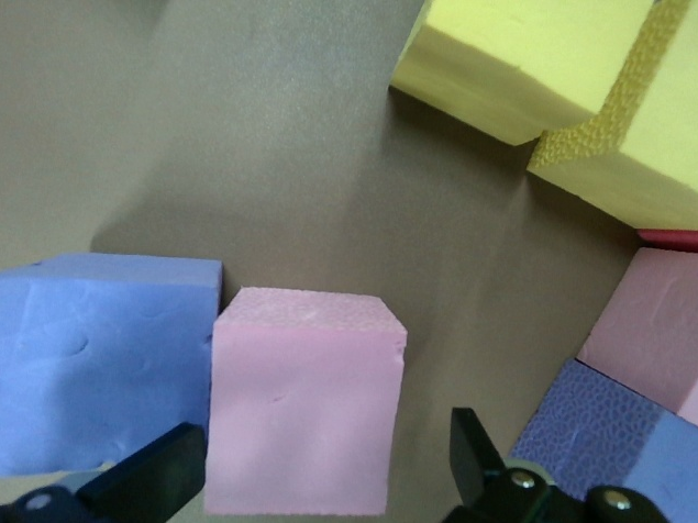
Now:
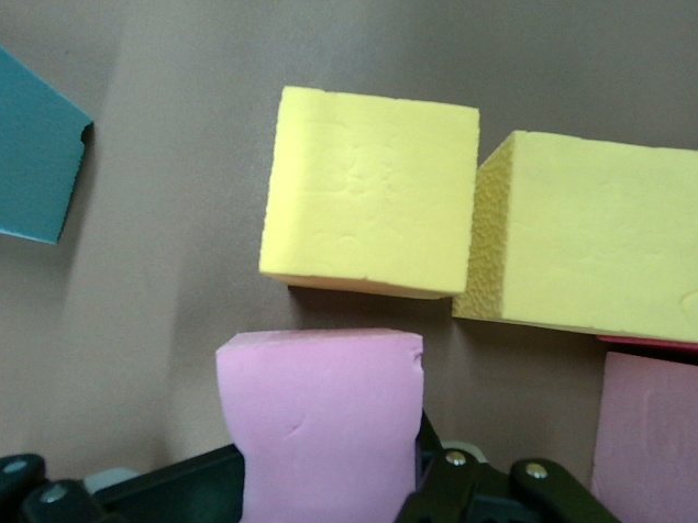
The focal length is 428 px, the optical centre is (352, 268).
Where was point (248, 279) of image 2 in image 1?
[353, 65]
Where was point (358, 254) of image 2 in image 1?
[520, 42]
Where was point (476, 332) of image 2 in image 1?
[540, 192]
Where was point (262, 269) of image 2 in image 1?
[425, 21]
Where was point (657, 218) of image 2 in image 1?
out of view
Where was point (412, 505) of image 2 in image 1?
on the gripper
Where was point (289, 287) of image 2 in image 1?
[390, 87]
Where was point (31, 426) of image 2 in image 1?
[98, 136]
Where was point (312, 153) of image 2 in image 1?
out of view
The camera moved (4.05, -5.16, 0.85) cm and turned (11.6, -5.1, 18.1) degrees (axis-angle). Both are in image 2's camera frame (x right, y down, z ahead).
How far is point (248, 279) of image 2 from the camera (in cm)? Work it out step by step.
In image 1: (353, 65)
Lens distortion: small
Corrected for the turn = (353, 65) rotated by (-11.6, 5.1, -18.1) degrees = (344, 165)
Shift in y = 165 - 279 = -114 px
Pixels from centre = 165 - 268 = -103 px
Depth = (focal length · move down - pixels from centre · move ahead) / shift = (428 · (-5.16) - (-103) · 0.85) / (-114) = (-2208.48 - (-87.55)) / (-114) = -2120.93 / (-114) = 18.6 cm
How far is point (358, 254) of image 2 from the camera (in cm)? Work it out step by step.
In image 1: (520, 42)
Lens distortion: small
Corrected for the turn = (520, 42) rotated by (-11.6, 5.1, -18.1) degrees = (485, 94)
Shift in y = 94 - 254 = -160 px
Pixels from centre = 94 - 268 = -174 px
Depth = (focal length · move down - pixels from centre · move ahead) / shift = (428 · (-5.16) - (-174) · 0.85) / (-160) = (-2208.48 - (-147.9)) / (-160) = -2060.58 / (-160) = 12.9 cm
